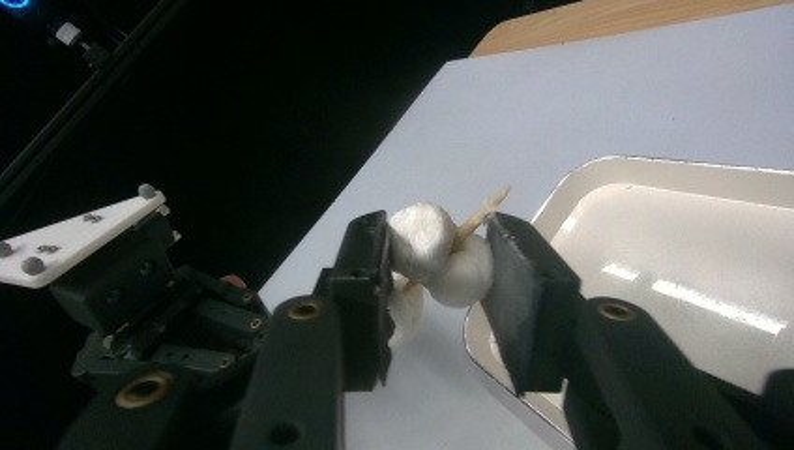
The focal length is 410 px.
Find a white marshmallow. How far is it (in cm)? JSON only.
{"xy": [459, 285], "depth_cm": 9.7}
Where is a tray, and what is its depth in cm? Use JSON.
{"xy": [669, 229], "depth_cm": 21.3}
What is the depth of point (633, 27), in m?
0.363
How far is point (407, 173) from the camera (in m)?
0.448
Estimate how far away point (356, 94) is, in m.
1.129
